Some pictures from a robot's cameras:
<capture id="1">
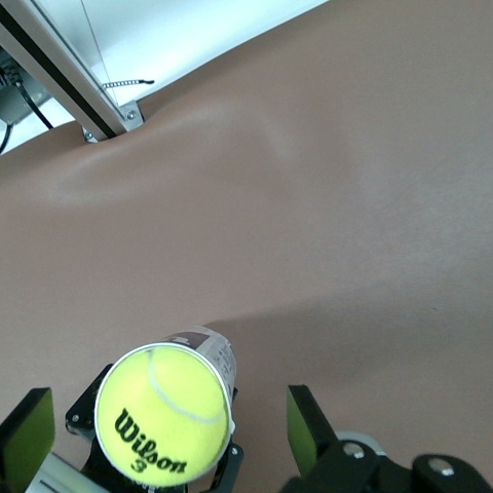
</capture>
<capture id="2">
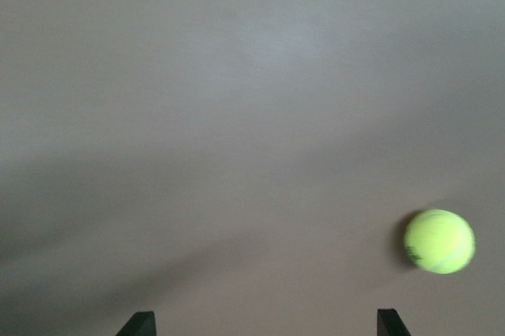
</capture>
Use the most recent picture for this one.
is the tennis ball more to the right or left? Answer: right
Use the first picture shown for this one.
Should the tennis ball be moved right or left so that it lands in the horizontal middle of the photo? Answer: right
